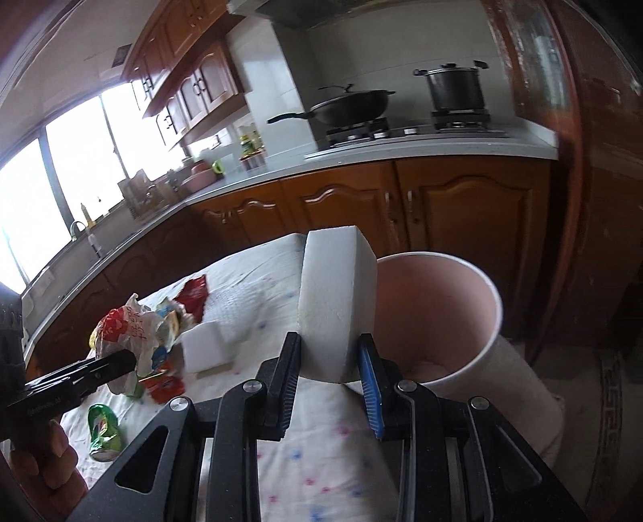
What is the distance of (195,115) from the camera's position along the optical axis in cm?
122.3

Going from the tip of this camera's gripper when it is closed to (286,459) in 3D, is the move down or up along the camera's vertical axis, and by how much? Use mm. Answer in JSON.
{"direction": "down", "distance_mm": 122}

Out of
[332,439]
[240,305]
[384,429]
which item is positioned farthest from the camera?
[240,305]

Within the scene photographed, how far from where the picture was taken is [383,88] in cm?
90.9

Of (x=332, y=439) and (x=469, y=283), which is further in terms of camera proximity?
(x=469, y=283)

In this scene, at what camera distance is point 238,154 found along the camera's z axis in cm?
158.0

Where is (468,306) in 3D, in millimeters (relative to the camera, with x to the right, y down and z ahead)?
(191, 41, 293)

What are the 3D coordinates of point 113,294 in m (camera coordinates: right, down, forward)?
(-1.275, 0.110, 1.072)

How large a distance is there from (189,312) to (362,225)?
2.059ft

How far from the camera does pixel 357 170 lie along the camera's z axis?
2.333 ft

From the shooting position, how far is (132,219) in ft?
4.748

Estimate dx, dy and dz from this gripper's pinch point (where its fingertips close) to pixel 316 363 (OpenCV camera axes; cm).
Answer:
(-0.6, 0.2, -2.4)

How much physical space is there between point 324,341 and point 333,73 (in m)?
1.367

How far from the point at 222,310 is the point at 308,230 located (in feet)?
2.155

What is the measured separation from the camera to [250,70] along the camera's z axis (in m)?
0.908

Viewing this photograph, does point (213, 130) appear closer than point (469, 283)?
No

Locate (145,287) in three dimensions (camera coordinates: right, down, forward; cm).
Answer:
(-113.3, 7.5, 124.8)

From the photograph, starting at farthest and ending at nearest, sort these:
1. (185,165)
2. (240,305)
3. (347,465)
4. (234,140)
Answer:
1. (185,165)
2. (234,140)
3. (240,305)
4. (347,465)

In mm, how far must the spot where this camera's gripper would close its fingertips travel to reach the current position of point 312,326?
25

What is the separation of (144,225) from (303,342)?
186.9cm

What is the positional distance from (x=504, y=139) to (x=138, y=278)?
1.835m

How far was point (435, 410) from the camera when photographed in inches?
2.45

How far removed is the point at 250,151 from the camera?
147.0 cm

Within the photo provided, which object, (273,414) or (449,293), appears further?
(449,293)

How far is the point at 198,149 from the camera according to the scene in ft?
6.201

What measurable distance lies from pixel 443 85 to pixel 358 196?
51.3cm

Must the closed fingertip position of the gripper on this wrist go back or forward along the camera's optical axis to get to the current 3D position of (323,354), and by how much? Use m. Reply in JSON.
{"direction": "back", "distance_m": 0.025}
